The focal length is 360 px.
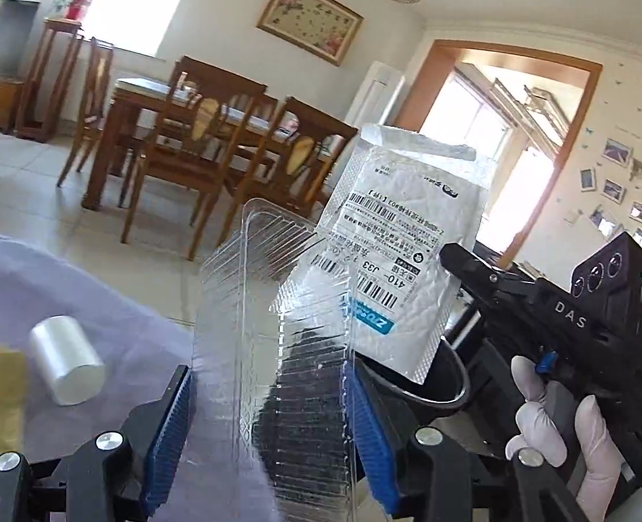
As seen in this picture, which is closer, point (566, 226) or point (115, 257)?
point (115, 257)

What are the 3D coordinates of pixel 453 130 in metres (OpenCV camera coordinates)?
(1.745, -1.674, 4.195)

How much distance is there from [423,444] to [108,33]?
381.5cm

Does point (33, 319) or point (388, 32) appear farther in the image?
point (388, 32)

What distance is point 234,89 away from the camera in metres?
1.472

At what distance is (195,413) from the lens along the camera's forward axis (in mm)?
105

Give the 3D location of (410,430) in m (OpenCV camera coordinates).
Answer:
(0.024, 0.042, 0.083)

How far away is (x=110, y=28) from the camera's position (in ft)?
8.007

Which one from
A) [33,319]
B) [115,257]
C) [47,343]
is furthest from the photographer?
[115,257]

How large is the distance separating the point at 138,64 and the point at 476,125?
4.120 m

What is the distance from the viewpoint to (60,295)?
0.246 metres

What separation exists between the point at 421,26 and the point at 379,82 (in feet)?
3.869

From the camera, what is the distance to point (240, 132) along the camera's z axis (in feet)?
5.323

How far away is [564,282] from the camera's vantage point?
5.776ft

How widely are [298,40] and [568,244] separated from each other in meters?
3.028

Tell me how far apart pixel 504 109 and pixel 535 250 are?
3.154m

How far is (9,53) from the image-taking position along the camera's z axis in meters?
1.839

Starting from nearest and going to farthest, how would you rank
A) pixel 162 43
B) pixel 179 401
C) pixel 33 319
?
1. pixel 179 401
2. pixel 33 319
3. pixel 162 43

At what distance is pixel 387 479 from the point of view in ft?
0.227

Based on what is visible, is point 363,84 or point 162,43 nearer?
point 162,43

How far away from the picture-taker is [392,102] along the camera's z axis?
3.431 m

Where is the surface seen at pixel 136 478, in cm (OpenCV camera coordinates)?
(-3.8, 4.7, 5.9)

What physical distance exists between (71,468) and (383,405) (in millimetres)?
81
